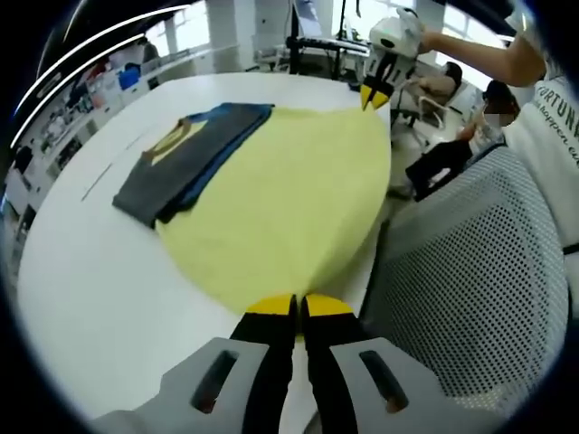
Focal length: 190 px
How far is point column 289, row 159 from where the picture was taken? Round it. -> The estimated depth of point column 289, row 159 from the camera is 26 cm.
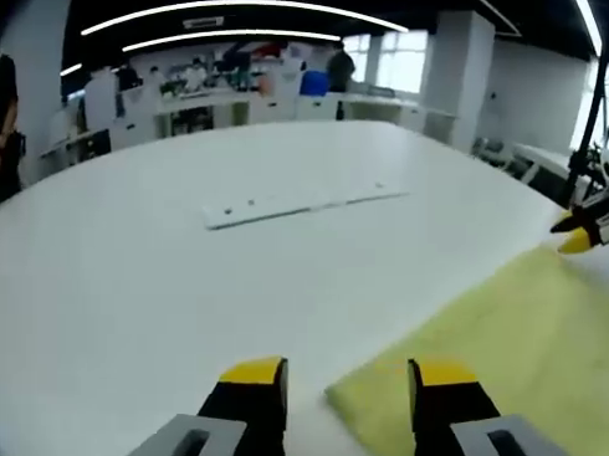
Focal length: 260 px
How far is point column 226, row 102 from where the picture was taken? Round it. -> The estimated depth of point column 226, row 102 from the camera is 198 cm.
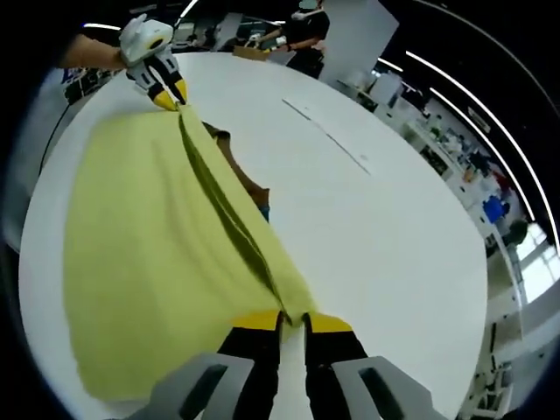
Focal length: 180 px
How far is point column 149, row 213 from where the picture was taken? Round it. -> The estimated depth of point column 149, row 213 from the camera is 12 cm.
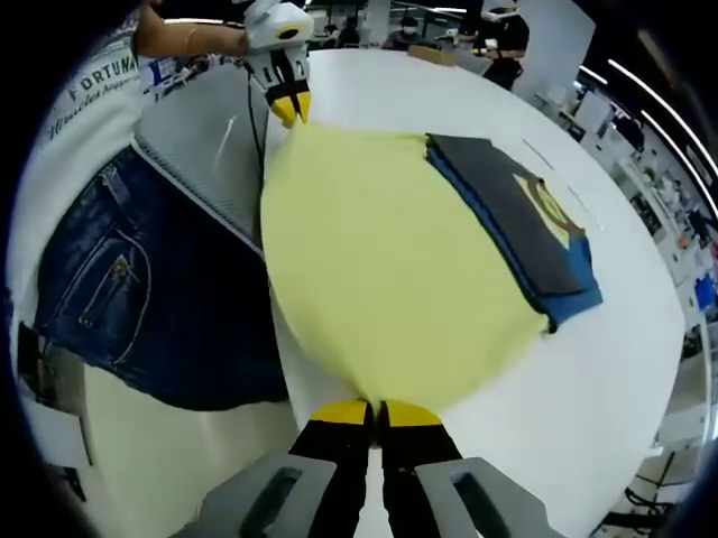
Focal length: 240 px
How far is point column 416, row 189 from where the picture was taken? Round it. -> The estimated depth of point column 416, row 189 from the camera is 25 cm.
